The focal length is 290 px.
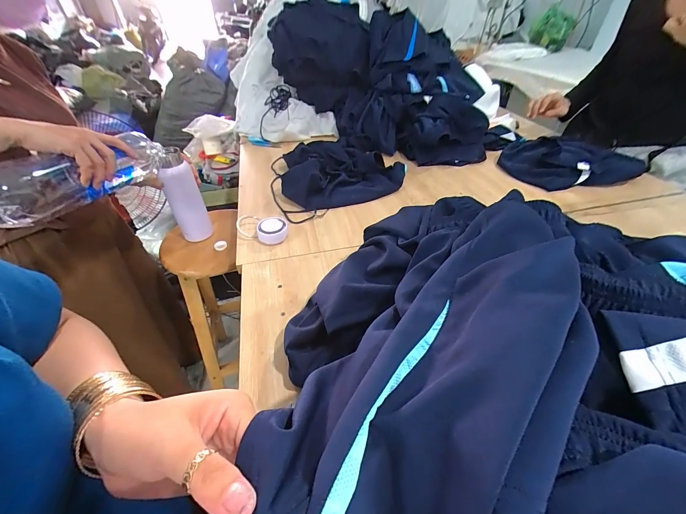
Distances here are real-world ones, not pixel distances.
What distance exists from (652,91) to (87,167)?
133.2 cm

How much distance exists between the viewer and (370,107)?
0.989 m

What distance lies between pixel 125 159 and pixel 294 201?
14.49 inches

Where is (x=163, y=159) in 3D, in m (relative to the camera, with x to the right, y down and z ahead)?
(-0.411, -0.224, 0.668)

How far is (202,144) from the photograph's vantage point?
1.566 metres

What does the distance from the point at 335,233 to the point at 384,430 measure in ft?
1.692

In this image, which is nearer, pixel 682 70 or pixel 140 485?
pixel 140 485

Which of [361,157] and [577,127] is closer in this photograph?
[361,157]

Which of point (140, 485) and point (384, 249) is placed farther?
point (384, 249)

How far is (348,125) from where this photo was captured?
3.637ft

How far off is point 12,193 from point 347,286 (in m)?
0.488

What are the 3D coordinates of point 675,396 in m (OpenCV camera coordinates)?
(0.220, 0.093, 0.193)

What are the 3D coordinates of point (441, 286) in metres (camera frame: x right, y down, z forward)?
(0.095, 0.029, 0.282)

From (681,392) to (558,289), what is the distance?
0.310 ft

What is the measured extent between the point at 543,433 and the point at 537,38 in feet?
8.900

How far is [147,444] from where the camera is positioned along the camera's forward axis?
0.489ft

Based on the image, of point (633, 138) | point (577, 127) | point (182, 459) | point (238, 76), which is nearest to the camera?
point (182, 459)

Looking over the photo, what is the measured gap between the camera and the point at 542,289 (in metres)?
0.216

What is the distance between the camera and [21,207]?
1.366 feet

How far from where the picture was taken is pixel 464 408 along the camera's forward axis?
167 millimetres

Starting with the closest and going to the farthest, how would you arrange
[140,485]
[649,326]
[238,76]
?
[140,485], [649,326], [238,76]

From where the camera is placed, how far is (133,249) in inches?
30.93

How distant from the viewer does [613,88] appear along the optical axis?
0.872 meters
